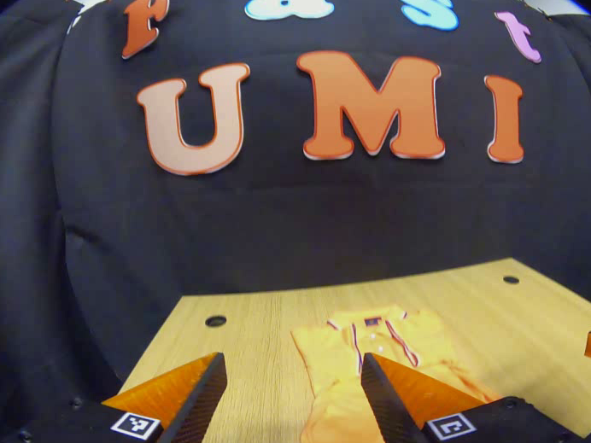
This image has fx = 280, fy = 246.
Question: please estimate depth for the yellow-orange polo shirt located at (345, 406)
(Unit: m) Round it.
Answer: 0.32 m

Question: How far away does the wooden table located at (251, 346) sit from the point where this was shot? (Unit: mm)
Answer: 507 mm

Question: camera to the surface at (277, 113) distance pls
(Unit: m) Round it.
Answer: 0.61 m

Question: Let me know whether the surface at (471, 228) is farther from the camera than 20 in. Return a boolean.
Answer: True

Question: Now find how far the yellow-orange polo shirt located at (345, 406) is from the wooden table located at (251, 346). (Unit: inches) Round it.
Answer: 10 in

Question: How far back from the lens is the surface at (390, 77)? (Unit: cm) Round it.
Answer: 58 cm

